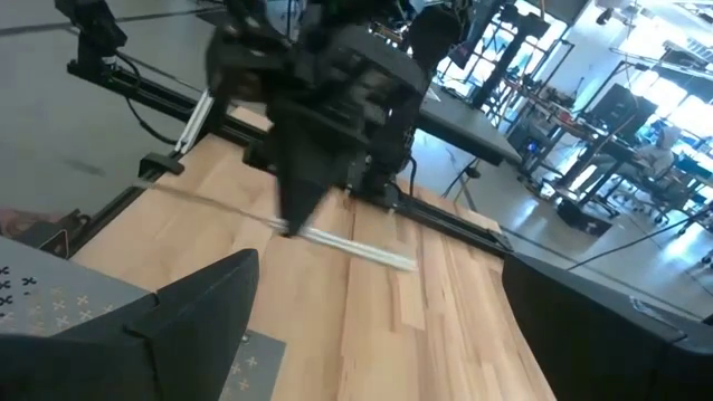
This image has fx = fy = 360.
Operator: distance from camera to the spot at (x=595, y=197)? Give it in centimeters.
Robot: 431.5 centimeters.
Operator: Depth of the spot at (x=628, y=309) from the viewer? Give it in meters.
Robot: 0.068 meters.
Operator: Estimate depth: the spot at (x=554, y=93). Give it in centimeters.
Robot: 475.6 centimeters.
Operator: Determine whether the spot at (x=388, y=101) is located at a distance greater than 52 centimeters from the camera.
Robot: No.
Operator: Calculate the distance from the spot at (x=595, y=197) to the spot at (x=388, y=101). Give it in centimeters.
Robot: 496.7 centimeters.
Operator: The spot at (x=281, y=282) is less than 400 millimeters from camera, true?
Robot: No.
